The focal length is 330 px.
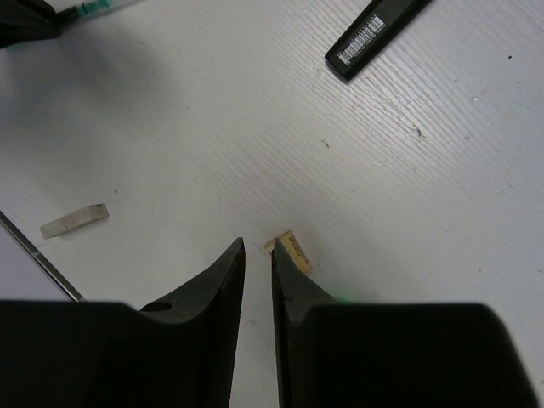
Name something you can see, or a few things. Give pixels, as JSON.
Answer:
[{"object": "tiny beige cube", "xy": [291, 250]}]

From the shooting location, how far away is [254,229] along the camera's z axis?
0.26m

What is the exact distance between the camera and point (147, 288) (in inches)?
11.25

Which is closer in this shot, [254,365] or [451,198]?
[451,198]

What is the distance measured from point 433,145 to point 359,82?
0.07m

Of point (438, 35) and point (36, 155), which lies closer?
point (438, 35)

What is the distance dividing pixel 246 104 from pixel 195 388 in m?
0.21

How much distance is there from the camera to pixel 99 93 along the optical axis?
268 mm

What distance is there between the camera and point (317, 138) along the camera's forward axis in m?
0.24

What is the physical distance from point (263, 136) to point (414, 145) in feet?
0.34

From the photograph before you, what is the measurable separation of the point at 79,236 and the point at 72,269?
0.107 feet

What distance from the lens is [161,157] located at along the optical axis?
264 millimetres

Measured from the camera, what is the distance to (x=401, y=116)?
0.22 metres

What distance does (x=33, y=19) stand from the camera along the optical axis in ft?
0.75

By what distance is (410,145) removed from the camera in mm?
223

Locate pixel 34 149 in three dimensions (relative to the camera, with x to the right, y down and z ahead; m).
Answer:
(-0.209, -0.053, 0.290)

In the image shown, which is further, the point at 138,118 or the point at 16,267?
the point at 16,267

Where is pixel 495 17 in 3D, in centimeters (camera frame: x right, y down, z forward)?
(13.6, -11.7, 20.2)
